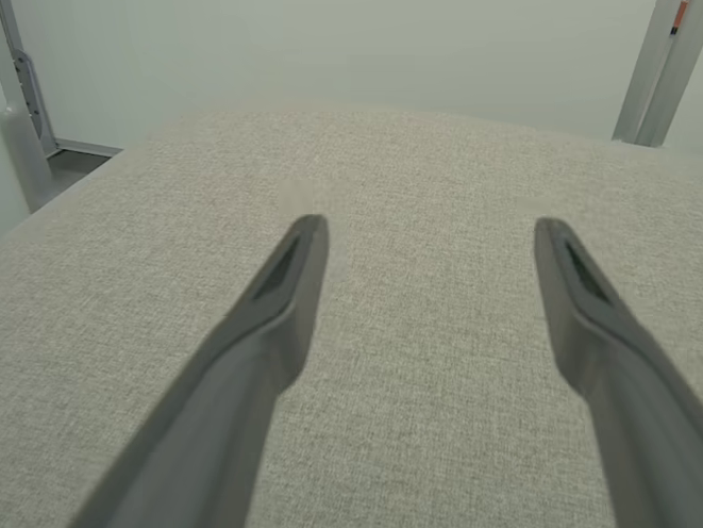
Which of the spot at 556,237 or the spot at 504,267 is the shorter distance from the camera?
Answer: The spot at 556,237
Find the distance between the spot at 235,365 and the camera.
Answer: About 3 in
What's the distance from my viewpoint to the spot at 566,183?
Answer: About 14 in
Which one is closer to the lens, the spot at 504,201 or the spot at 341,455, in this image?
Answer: The spot at 341,455
